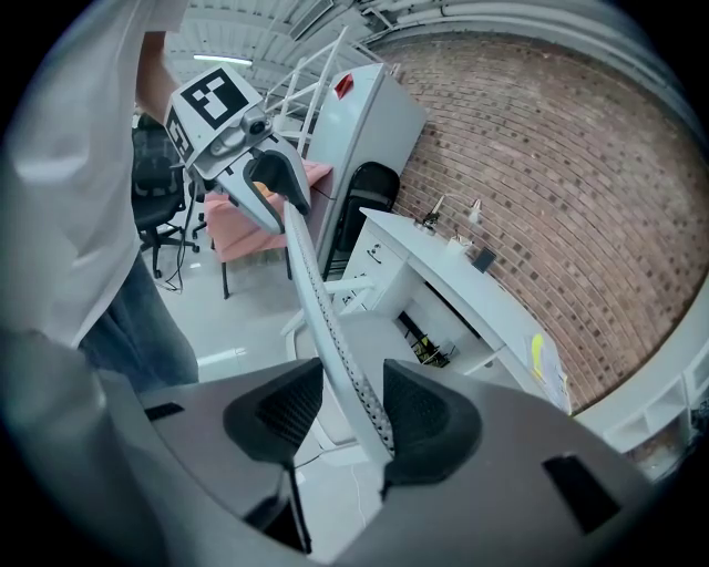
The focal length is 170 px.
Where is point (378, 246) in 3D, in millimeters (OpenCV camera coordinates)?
(110, -162, 812)

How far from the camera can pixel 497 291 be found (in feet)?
2.253

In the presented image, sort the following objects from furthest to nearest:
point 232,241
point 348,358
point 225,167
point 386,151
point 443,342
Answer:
point 443,342 → point 386,151 → point 232,241 → point 225,167 → point 348,358

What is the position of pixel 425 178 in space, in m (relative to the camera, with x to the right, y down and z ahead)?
(0.513, -0.736, 1.065)

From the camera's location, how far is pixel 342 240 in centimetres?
114.3

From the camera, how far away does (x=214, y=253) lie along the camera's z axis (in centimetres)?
114.0

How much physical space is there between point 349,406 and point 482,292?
0.738 m

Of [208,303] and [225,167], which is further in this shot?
[208,303]

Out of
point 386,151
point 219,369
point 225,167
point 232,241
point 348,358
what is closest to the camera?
point 348,358

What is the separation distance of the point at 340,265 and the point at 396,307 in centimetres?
55.5

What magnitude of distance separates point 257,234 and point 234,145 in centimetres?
89.2

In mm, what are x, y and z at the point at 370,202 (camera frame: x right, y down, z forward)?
(101, -539, 1104)

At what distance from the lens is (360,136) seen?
2.500 ft

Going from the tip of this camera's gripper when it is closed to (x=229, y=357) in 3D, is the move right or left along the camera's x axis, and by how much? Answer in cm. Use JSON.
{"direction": "left", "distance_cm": 65.4}

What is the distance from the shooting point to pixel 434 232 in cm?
93.7

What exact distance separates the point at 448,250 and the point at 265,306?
1.166 metres

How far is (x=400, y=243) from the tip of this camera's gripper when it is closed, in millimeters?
623

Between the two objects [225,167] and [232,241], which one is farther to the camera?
[232,241]

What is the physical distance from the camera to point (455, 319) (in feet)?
3.113

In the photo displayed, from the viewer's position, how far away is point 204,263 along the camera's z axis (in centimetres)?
103.4

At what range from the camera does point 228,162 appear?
0.427 ft

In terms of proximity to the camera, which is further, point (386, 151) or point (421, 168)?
point (421, 168)

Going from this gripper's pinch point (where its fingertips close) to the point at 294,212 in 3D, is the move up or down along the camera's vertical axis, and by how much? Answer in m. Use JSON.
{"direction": "up", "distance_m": 0.139}

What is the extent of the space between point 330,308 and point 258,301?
1102 millimetres

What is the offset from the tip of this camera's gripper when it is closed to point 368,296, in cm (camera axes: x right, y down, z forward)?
(7.5, 4.3, 81.0)

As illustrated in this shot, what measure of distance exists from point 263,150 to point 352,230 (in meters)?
1.011

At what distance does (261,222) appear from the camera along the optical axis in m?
0.170
